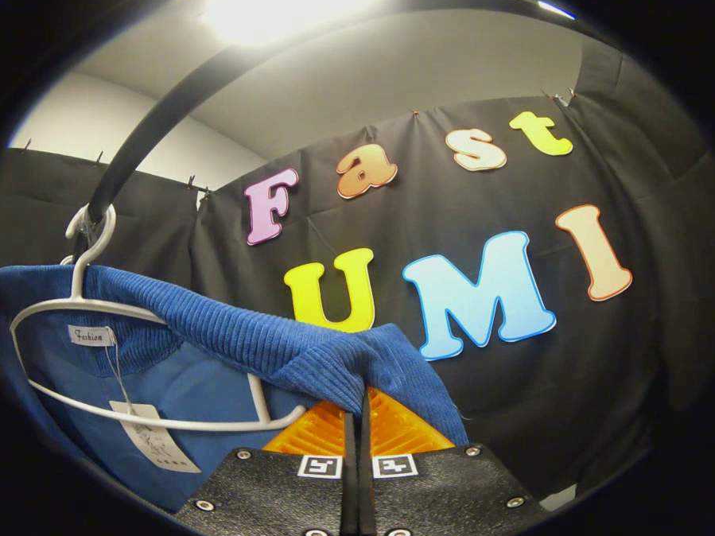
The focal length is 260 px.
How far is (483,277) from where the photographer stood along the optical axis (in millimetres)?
600

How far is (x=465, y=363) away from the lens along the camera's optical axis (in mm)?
561

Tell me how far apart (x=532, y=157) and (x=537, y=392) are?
2.619ft

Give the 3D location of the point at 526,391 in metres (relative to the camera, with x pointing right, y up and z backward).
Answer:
(0.420, -0.346, -0.457)

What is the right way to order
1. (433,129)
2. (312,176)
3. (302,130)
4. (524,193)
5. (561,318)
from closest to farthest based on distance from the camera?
(561,318) < (524,193) < (433,129) < (312,176) < (302,130)

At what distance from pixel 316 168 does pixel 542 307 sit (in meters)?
0.98

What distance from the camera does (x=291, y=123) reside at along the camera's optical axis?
2224mm

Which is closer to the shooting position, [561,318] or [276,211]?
[561,318]

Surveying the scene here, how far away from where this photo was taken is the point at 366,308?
2.448 ft

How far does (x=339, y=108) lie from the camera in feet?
7.03

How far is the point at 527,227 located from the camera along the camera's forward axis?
582 mm

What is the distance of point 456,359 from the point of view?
57.5 cm

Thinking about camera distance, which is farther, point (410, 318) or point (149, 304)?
point (410, 318)

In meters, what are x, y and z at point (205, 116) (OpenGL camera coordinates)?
(-1.450, 1.649, -1.694)

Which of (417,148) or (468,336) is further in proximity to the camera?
(417,148)

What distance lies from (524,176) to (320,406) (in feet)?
2.76

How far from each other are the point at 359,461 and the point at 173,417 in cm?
14.2

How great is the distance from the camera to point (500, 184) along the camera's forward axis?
0.65 metres

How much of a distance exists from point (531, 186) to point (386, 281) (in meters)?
0.57

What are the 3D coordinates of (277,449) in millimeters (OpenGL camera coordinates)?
(-31, -80, -71)

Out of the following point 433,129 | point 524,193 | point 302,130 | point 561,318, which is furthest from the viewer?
point 302,130

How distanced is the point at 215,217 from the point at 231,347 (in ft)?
3.92

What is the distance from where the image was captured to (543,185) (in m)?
0.59
